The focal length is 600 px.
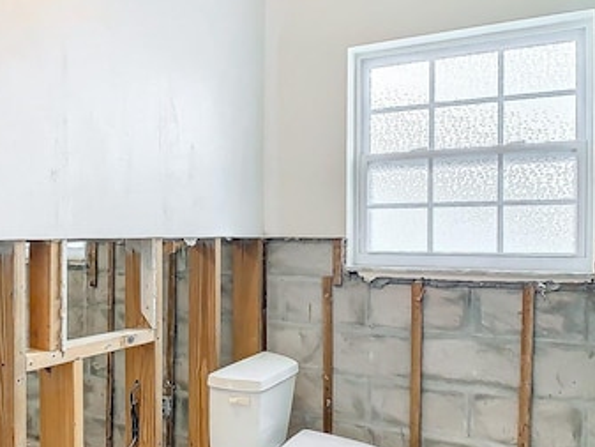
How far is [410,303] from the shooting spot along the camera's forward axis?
2.78m

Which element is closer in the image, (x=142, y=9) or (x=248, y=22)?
(x=142, y=9)

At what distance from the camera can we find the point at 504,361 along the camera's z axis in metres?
2.65

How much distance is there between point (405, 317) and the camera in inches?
110

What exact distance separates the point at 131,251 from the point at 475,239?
1.48 meters

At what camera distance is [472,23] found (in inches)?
106

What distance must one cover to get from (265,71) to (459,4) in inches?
36.3

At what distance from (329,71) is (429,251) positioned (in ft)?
3.16

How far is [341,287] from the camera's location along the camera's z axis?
9.50 feet

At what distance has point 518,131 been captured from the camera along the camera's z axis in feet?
8.85

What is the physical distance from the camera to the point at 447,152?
2794 mm

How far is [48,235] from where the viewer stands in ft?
5.59

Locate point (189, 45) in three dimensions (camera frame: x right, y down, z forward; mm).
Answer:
(-444, -725, 2438)

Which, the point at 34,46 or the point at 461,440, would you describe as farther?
the point at 461,440

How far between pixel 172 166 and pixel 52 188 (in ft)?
2.17

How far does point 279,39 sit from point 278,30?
5 cm

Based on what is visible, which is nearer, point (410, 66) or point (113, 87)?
point (113, 87)

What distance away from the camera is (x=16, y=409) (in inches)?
64.9

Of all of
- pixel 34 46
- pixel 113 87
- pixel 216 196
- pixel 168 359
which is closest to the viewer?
pixel 34 46

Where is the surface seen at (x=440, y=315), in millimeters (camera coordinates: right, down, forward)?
(608, 402, 2735)

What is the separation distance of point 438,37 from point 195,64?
1080 mm

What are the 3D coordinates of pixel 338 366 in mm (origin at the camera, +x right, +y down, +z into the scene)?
(181, 677, 2892)

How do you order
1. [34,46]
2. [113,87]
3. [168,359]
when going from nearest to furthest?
[34,46] < [113,87] < [168,359]
